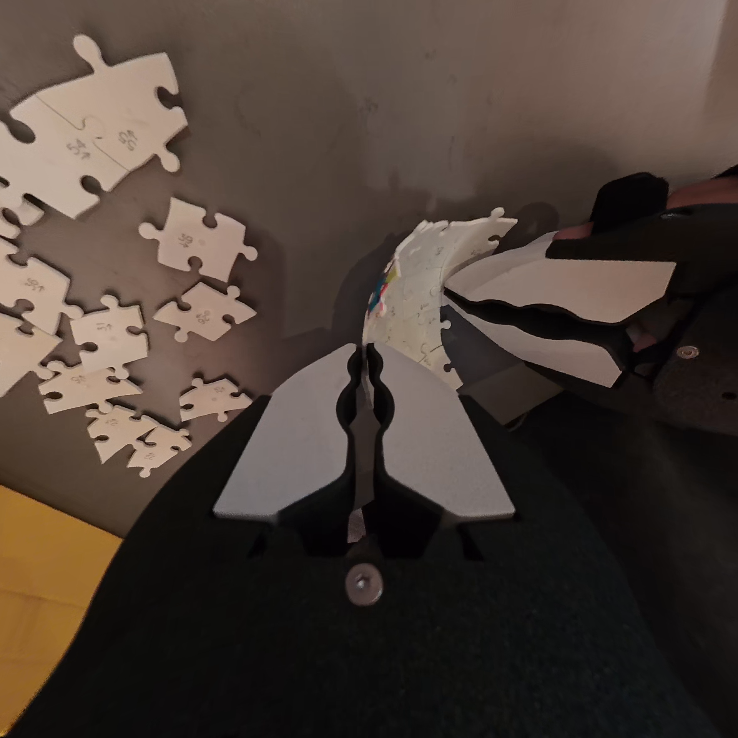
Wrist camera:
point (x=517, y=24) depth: 11.7 cm
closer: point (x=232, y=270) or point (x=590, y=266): point (x=590, y=266)
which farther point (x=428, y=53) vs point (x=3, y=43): point (x=428, y=53)
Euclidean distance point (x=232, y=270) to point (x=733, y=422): 21.5 cm
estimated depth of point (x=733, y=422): 12.0 cm
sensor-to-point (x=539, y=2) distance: 11.5 cm
